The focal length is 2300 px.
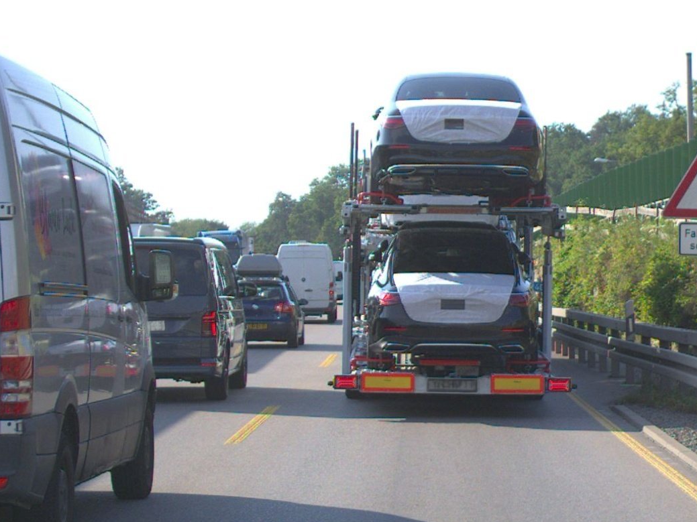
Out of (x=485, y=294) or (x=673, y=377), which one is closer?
(x=485, y=294)

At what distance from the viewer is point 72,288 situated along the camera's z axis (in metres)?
12.0

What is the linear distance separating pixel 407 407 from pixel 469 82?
4.30 m

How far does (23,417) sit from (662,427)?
12592 millimetres

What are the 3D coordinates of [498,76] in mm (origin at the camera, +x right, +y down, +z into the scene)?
(1557, -1906, 23804)

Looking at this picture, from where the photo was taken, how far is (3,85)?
34.8 ft

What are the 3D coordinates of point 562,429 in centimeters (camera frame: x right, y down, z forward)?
(212, 166, 2268)

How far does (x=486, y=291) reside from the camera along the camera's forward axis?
78.0ft

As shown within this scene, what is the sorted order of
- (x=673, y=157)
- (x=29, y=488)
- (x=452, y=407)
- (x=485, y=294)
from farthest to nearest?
1. (x=673, y=157)
2. (x=452, y=407)
3. (x=485, y=294)
4. (x=29, y=488)

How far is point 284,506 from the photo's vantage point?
603 inches

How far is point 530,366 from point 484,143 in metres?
2.57

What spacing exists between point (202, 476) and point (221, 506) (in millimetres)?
2196

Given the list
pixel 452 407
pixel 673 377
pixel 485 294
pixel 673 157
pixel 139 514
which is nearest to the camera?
pixel 139 514

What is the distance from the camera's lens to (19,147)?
10.8m

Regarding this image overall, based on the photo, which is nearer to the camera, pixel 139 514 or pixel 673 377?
pixel 139 514

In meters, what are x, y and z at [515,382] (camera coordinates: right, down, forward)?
(1.75, 1.26, 24.04)

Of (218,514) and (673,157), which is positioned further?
(673,157)

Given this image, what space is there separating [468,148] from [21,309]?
13.6 metres

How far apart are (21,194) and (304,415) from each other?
1408 centimetres

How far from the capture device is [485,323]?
23814 mm

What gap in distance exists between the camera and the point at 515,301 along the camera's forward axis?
23782 millimetres

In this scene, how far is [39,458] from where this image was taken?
1077 cm

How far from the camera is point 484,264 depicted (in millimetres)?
24043
